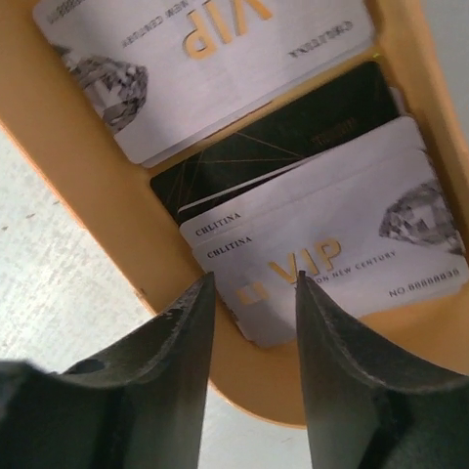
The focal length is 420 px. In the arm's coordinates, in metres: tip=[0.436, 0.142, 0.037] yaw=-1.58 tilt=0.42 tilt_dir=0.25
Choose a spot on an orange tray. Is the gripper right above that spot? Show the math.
Orange tray: pixel (85, 195)
Going straight down, the gripper lands at: (255, 277)
Gap right in the picture ≈ -0.048 m
Gap up in the picture ≈ 0.037 m
Picture right, in the arm's axes = (cos(yaw), sin(yaw)) = (cos(-1.58), sin(-1.58)) = (-0.009, -1.000)
Picture up, in the arm's axes = (-sin(yaw), cos(yaw)) = (1.000, -0.009)
Move = gap right * picture right + gap up * picture up = -0.048 * (-0.009, -1.000) + 0.037 * (1.000, -0.009) = (0.037, 0.048) m
New position = tip + move = (0.436, 0.142) + (0.037, 0.048) = (0.473, 0.190) m
Distance to move = sqrt(0.037^2 + 0.048^2) = 0.061 m
Lined up (within 0.02 m)? 0.061 >= 0.02, so no
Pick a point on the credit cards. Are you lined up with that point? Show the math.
Credit cards: pixel (330, 235)
Going straight down, the gripper lands at: (255, 277)
Gap right in the picture ≈ 0.026 m
Gap up in the picture ≈ 0.018 m
Picture right, in the arm's axes = (cos(yaw), sin(yaw)) = (cos(-1.58), sin(-1.58)) = (-0.009, -1.000)
Picture up, in the arm's axes = (-sin(yaw), cos(yaw)) = (1.000, -0.009)
Move = gap right * picture right + gap up * picture up = 0.026 * (-0.009, -1.000) + 0.018 * (1.000, -0.009) = (0.018, -0.026) m
New position = tip + move = (0.436, 0.142) + (0.018, -0.026) = (0.454, 0.116) m
Distance to move = sqrt(0.018^2 + (-0.026)^2) = 0.032 m
Lined up (within 0.02 m)? 0.032 >= 0.02, so no
